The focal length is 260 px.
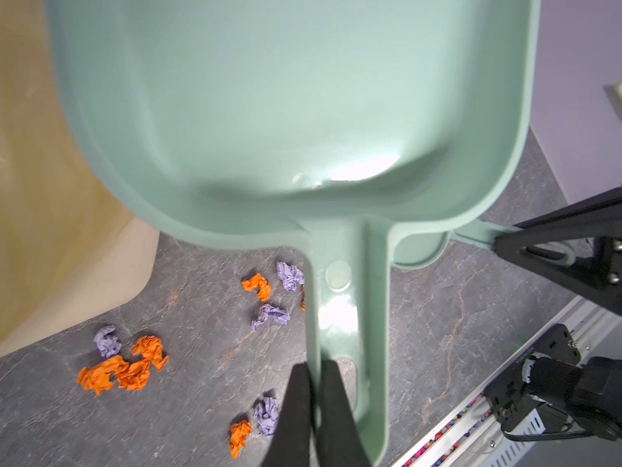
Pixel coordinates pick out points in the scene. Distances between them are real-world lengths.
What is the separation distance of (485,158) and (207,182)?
0.103 meters

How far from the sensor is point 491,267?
0.458m

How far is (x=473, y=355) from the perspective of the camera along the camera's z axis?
43.3 cm

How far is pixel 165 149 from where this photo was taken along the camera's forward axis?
0.087 metres

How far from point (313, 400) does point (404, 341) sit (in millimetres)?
372

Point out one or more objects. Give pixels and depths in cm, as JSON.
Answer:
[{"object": "mint-green dustpan", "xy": [295, 100], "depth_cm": 9.2}]

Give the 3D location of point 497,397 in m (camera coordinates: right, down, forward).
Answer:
(0.301, 0.248, 0.429)

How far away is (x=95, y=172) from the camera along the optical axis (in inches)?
2.42

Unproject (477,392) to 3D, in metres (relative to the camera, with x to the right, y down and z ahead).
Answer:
(0.271, 0.240, 0.431)

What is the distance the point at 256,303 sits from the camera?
363mm

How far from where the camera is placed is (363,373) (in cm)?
9.7

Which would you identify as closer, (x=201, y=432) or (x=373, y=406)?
(x=373, y=406)

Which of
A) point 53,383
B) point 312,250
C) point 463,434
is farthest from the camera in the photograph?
point 463,434

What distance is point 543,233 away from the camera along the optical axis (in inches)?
7.33

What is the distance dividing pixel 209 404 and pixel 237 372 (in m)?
0.047

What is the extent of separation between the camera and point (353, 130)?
0.100 meters

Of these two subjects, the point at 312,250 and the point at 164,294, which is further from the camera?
the point at 164,294

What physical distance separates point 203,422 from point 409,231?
37.4 cm
